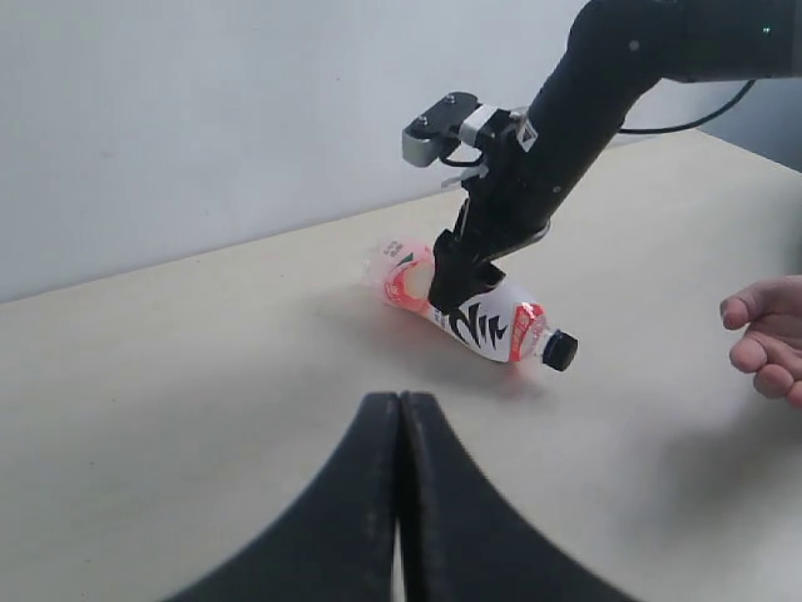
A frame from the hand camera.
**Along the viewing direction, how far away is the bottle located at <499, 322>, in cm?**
Roughly 50.1 cm.

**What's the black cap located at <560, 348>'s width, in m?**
Roughly 0.024 m.

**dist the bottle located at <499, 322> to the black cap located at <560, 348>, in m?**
Roughly 0.053 m.

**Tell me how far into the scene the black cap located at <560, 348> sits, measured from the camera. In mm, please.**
Roughly 498 mm.

